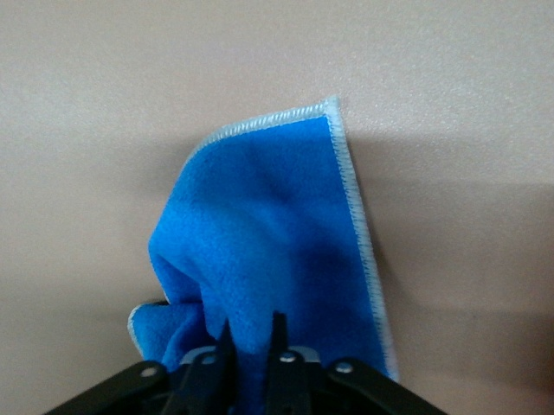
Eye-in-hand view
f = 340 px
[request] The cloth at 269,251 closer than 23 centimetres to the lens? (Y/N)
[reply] Y
